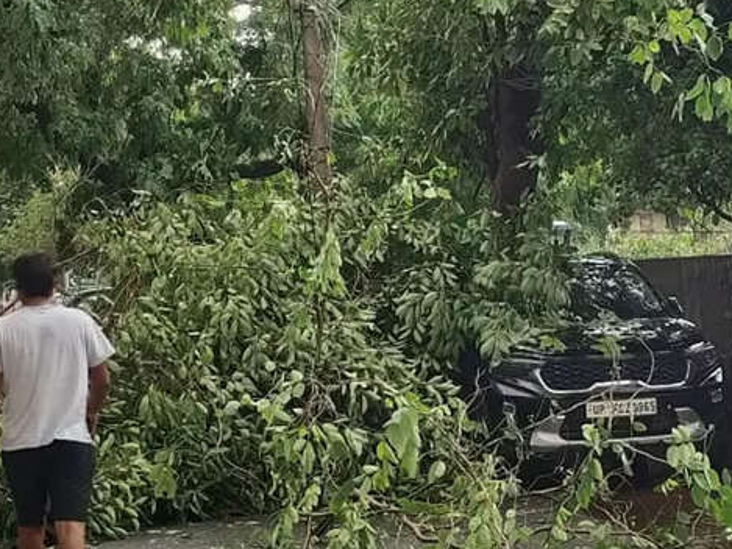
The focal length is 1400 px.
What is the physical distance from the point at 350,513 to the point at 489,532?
67 centimetres

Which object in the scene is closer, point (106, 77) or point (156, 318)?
point (156, 318)

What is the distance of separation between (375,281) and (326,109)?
318cm

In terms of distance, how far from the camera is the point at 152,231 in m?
10.5

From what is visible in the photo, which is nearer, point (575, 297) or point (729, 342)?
point (575, 297)

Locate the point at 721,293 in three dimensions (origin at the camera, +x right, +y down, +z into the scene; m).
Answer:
(3.87, 0.21, 14.92)

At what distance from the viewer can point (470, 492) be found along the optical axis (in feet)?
22.3

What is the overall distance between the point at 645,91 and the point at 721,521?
16.5 ft

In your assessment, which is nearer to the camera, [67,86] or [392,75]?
[392,75]

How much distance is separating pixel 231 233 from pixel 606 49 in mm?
3139

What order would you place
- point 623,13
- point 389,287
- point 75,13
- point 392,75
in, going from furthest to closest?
point 75,13 → point 392,75 → point 389,287 → point 623,13

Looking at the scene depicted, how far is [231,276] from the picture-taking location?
33.1 feet

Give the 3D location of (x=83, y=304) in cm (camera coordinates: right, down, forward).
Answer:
(-207, 23, 1062)

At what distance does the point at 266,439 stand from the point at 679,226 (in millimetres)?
7045

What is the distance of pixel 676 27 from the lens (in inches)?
261

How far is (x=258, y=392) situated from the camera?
9.88m

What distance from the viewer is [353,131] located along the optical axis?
62.9 ft

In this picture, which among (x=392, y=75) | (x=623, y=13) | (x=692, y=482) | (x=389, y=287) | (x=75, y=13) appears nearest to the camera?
(x=692, y=482)

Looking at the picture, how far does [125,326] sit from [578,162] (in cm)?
475

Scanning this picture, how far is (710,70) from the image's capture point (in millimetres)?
10266

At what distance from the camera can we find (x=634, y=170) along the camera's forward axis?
1192 centimetres

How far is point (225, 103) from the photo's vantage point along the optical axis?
1786 cm

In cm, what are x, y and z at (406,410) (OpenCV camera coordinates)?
(18, 60, 611)
